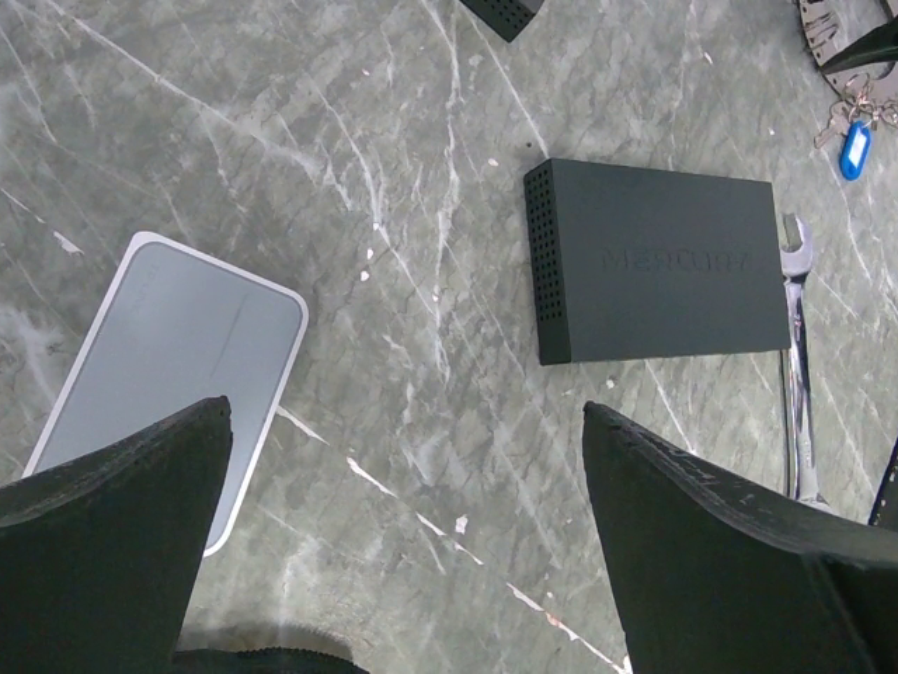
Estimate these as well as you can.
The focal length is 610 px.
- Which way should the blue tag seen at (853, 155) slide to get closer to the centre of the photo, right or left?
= left
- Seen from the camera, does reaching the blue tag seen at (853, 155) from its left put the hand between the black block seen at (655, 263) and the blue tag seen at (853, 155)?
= yes
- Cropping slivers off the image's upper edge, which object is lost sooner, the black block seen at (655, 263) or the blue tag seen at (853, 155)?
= the blue tag
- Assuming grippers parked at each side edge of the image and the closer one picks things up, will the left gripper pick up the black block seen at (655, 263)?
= no
